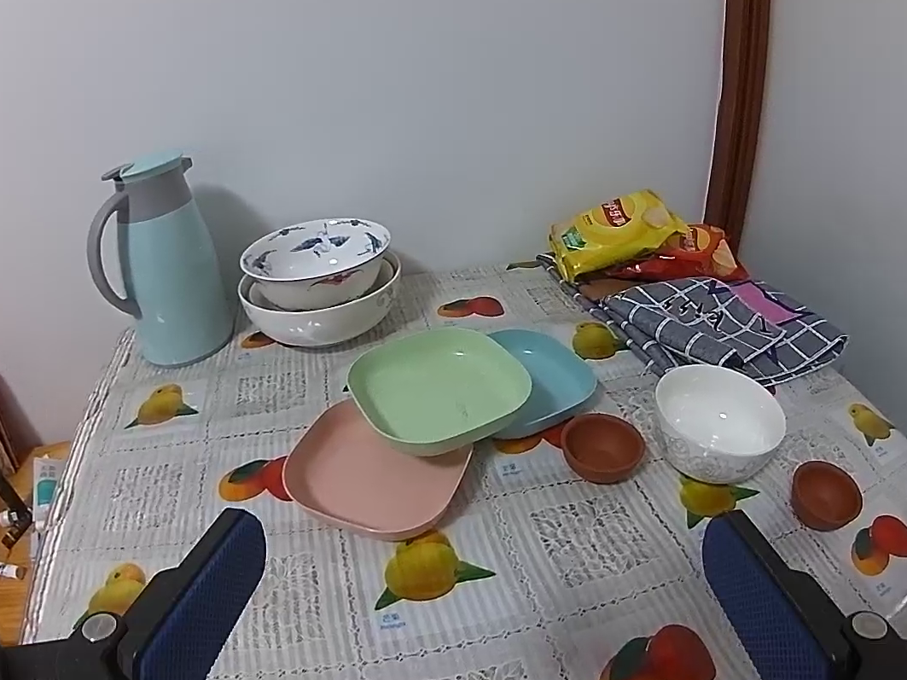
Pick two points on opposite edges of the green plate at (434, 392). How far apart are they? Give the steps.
Physical span ~ 13.6 cm
Edge pixels: (368, 419), (511, 355)
Span in the image = sqrt((511 - 368)**2 + (419 - 355)**2) = 157 px
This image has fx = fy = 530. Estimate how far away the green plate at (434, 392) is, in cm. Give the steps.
Distance = focal length * physical span / span in the image = 530 * 13.6 / 157 = 45.9 cm
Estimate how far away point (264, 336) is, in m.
0.597
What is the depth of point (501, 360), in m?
0.463
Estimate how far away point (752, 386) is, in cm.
44.3
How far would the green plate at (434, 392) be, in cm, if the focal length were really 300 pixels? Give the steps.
Distance = focal length * physical span / span in the image = 300 * 13.6 / 157 = 26.0 cm
